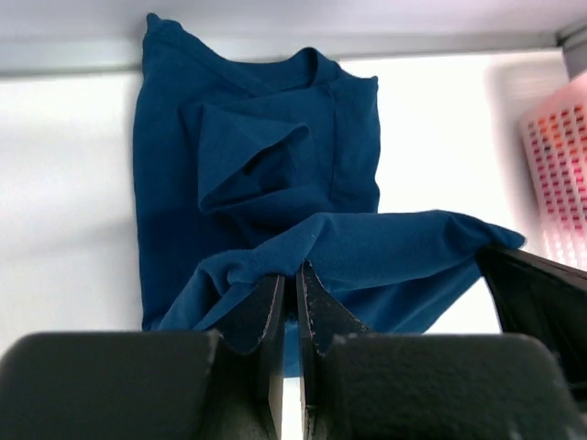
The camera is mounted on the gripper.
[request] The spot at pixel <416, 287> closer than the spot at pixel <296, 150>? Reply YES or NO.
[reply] YES.
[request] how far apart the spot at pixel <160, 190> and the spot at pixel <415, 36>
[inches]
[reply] Around 12.8 in.
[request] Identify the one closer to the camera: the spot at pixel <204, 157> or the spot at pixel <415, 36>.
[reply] Should be the spot at pixel <204, 157>.
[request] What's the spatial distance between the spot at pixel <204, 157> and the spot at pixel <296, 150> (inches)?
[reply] Best guess: 2.8 in.
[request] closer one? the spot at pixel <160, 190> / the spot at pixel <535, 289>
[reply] That's the spot at pixel <535, 289>.
